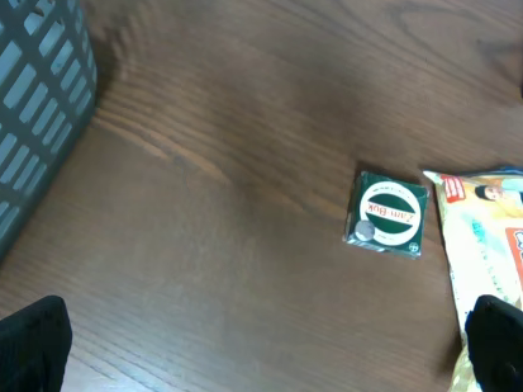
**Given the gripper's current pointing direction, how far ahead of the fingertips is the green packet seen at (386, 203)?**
24.1 cm

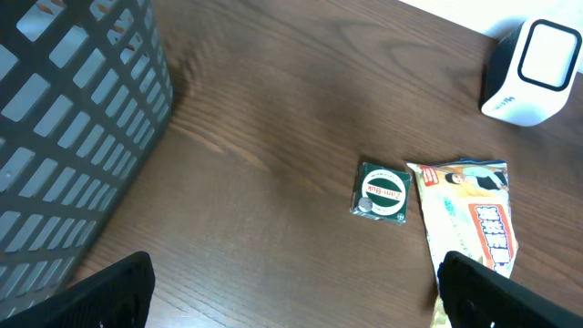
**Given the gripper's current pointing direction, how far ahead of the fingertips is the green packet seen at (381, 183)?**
24.2 cm

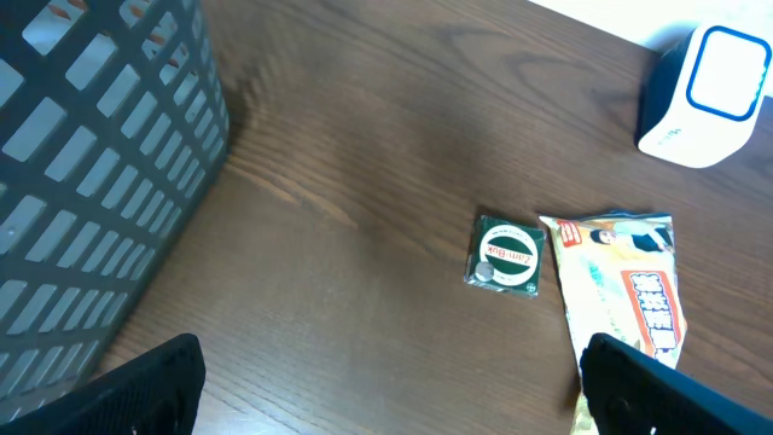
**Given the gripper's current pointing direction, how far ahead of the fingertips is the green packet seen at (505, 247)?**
24.0 cm

